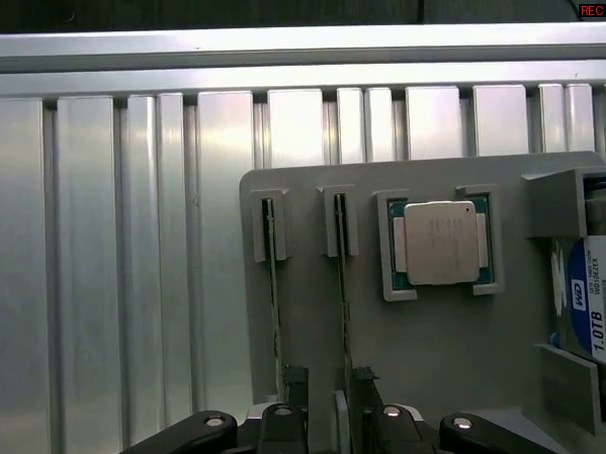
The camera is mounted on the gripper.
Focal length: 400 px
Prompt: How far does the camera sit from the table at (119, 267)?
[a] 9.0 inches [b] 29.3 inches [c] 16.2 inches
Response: [a] 9.0 inches

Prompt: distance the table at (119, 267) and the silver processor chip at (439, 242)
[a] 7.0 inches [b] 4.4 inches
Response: [a] 7.0 inches

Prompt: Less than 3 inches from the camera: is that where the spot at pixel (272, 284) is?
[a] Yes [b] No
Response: [b] No

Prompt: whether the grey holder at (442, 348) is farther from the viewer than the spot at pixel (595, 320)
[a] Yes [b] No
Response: [a] Yes

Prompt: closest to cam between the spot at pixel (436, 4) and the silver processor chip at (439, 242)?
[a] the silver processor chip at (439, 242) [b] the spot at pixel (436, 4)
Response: [a] the silver processor chip at (439, 242)

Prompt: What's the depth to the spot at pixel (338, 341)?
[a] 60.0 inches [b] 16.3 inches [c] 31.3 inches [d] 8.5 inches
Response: [d] 8.5 inches

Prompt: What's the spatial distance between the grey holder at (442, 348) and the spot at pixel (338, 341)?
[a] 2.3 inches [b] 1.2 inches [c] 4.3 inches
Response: [a] 2.3 inches

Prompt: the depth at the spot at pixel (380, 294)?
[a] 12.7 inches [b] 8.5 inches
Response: [b] 8.5 inches

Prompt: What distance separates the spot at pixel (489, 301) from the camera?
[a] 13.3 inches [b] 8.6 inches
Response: [b] 8.6 inches

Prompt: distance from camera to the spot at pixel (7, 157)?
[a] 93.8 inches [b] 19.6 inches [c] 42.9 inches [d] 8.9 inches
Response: [d] 8.9 inches

